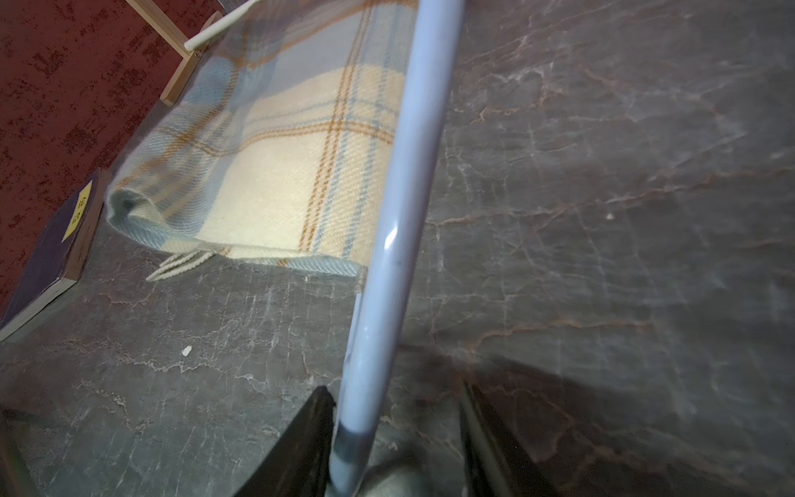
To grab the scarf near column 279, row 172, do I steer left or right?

left

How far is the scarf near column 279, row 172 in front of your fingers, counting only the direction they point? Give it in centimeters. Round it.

11 cm

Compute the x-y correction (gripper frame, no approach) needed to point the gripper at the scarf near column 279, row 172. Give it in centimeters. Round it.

left by 7 cm, up by 5 cm

